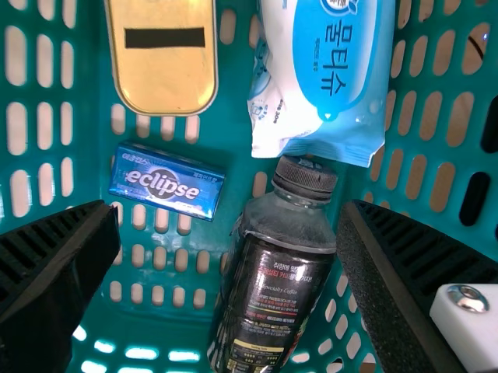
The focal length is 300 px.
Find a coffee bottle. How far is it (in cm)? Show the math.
Location: (284, 288)
Opposite edges: (229, 257), (323, 284)
Apparent span = √((323 − 229)² + (284 − 257)²) = 98 px
Real span ≈ 6.3 cm
Distance = focal length × real span / apparent span = 300 × 6.3 / 98 = 19.3 cm
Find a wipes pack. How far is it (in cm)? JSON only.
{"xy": [334, 86], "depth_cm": 16.9}
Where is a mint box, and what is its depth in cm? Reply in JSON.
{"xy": [167, 183], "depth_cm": 21.1}
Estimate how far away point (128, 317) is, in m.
0.261
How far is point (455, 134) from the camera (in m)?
0.146
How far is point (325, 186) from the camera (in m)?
0.188
